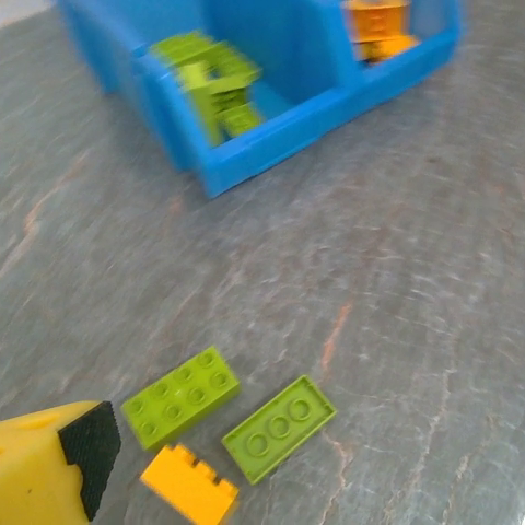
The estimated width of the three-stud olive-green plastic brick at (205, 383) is 0.033 m.
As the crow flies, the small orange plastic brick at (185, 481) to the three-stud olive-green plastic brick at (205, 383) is 0.057 m.
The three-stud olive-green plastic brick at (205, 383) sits 0.263 m from the camera.
